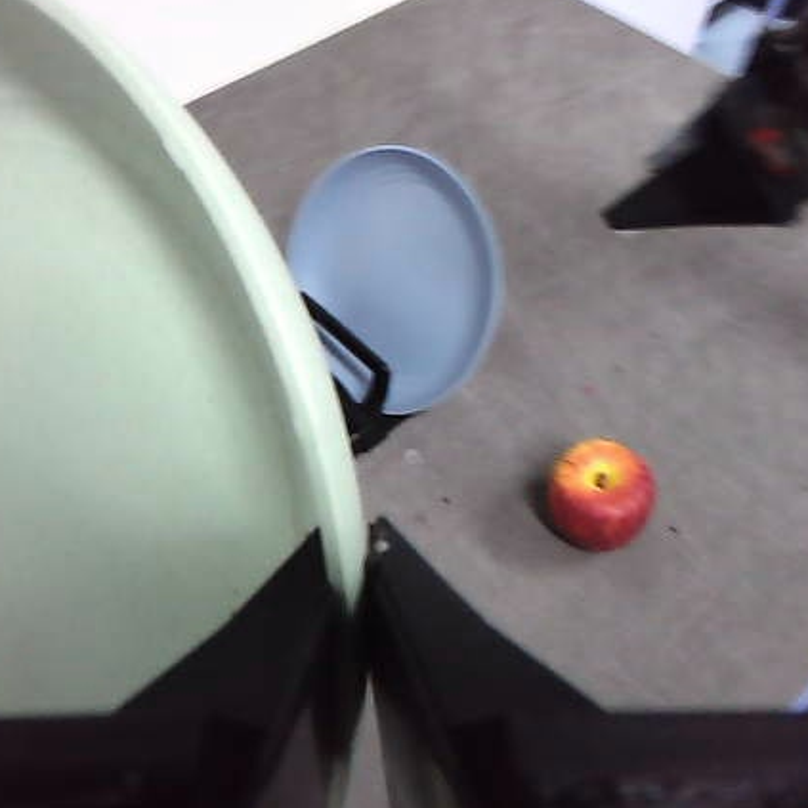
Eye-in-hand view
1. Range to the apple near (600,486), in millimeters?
590 millimeters or so.
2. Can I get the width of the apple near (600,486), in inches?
It measures about 2.7 inches.
